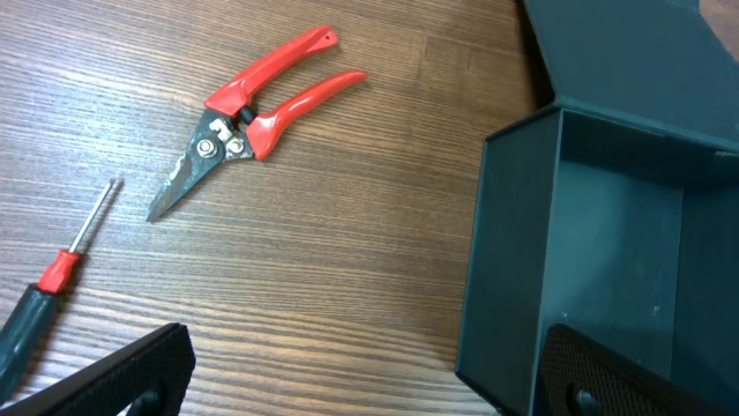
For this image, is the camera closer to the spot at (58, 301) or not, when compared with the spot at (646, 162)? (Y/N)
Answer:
Y
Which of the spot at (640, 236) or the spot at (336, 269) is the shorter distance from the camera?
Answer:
the spot at (336, 269)
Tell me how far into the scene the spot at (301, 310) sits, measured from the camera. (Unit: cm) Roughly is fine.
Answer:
25 cm
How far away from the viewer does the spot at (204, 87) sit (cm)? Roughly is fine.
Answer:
25 cm
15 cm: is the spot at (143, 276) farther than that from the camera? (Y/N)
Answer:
Y
